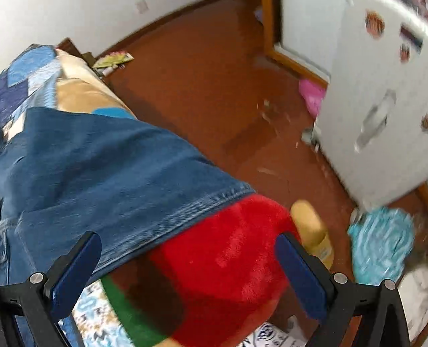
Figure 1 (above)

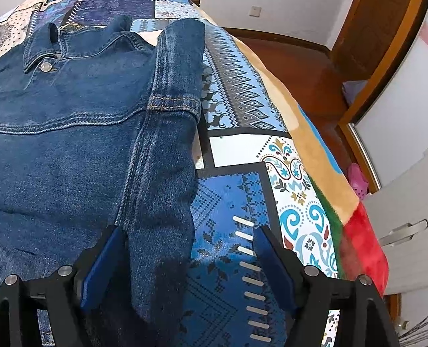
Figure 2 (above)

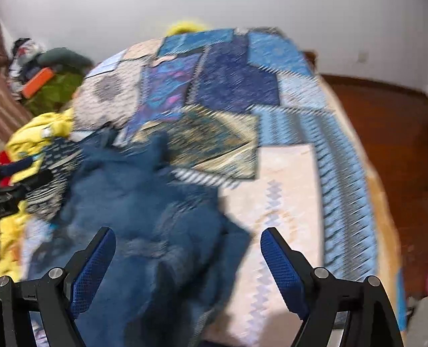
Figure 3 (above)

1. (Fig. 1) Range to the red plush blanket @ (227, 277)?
Somewhere near 12.6 centimeters.
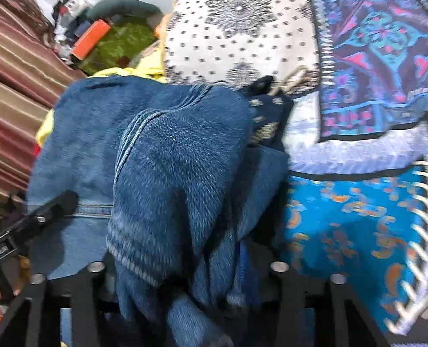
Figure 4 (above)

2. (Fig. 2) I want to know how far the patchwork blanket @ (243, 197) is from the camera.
13.9 centimeters.
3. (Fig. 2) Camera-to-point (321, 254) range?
I'd say 12.5 centimeters.
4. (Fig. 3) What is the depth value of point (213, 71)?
Estimated at 45.9 centimeters.
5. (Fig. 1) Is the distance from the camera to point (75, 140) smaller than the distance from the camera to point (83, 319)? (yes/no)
No
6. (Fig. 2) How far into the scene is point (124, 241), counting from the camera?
About 9.6 centimeters.
